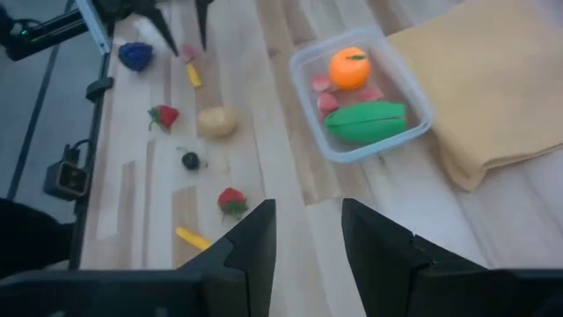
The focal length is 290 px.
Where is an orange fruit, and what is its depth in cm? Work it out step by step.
Location: (348, 65)
Edge pixels: (349, 47), (349, 89)
Size in pixels = 89 − 47 = 42 px
True size ≈ 5.2 cm
Depth = focal length × true size / size in pixels = 290 × 5.2 / 42 = 35.9 cm
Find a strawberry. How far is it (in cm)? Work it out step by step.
Location: (163, 114)
Edge pixels: (151, 118), (176, 118)
Size in pixels = 176 − 151 = 25 px
True size ≈ 3.7 cm
Depth = focal length × true size / size in pixels = 290 × 3.7 / 25 = 42.9 cm
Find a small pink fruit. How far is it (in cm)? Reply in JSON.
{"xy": [327, 102], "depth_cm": 36.7}
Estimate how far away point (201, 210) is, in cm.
37.4
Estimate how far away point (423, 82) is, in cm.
32.4
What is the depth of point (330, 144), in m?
0.359
